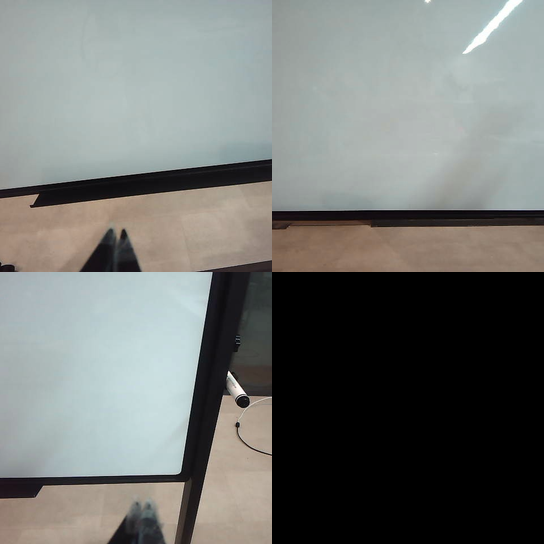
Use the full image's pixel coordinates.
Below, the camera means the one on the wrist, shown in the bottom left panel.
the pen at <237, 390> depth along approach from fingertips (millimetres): 215
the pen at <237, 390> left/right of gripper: right
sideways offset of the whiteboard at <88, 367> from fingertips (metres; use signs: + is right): -0.09
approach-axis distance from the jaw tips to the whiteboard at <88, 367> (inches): 9
